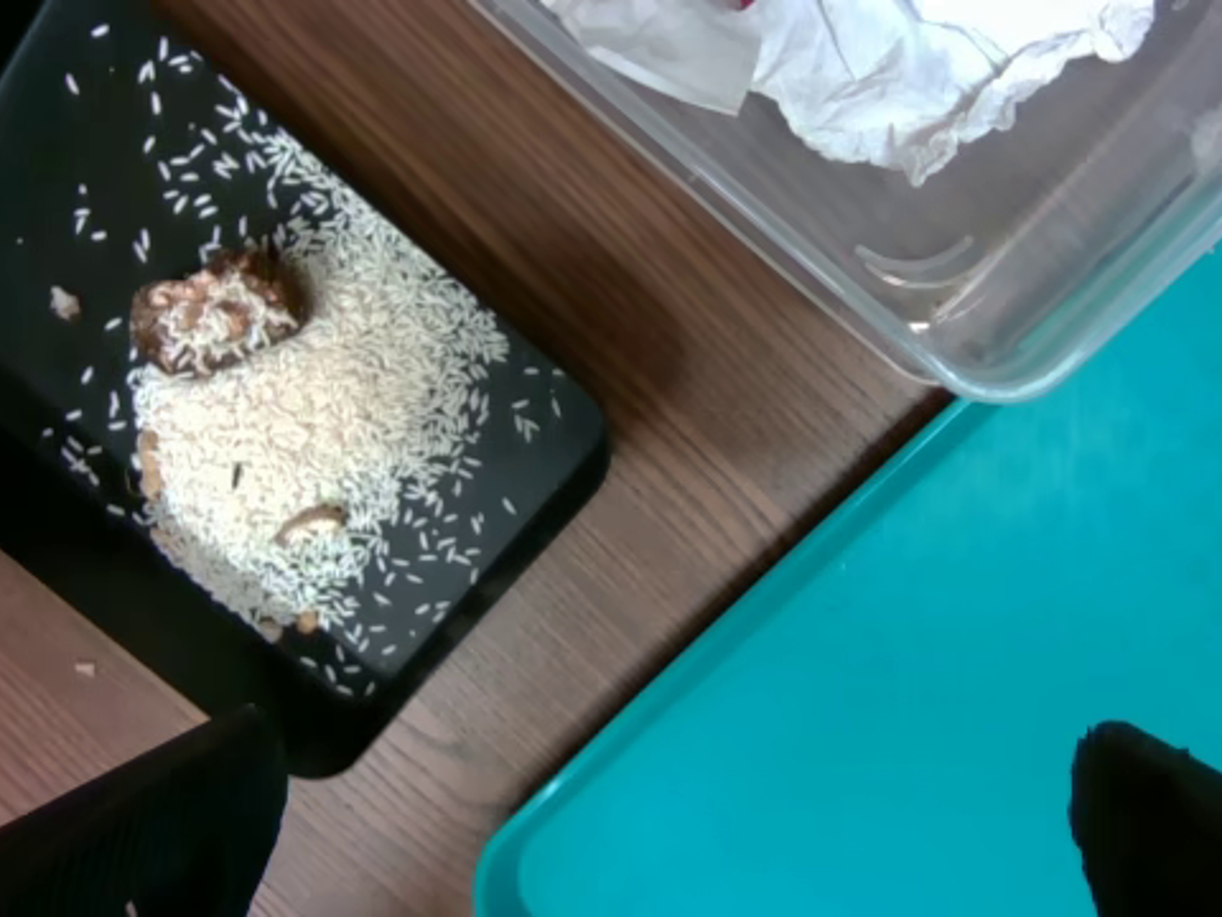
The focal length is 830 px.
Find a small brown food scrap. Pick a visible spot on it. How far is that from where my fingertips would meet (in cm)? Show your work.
Where the fingertips would meet: pixel (673, 754), depth ≈ 9.5 cm
Small brown food scrap: pixel (212, 317), depth ≈ 28.4 cm
Ahead = object depth - fingertip depth = 28.4 - 9.5 = 18.9 cm
Right of the fingertips ≈ -16.1 cm
Down from the fingertips ≈ -8.4 cm
Total distance = √(ahead² + right² + down²) = √(18.9² + (-16.1)² + (-8.4)²) = 26.2 cm
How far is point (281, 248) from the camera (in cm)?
30.2
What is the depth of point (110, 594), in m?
0.307
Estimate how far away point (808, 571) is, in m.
0.312
